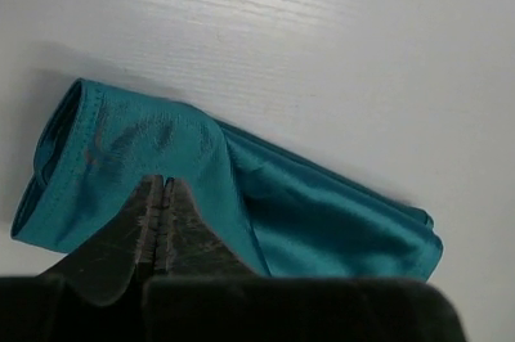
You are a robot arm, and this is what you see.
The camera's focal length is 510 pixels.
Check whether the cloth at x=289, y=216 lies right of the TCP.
yes
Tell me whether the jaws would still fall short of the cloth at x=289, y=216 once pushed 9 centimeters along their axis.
no
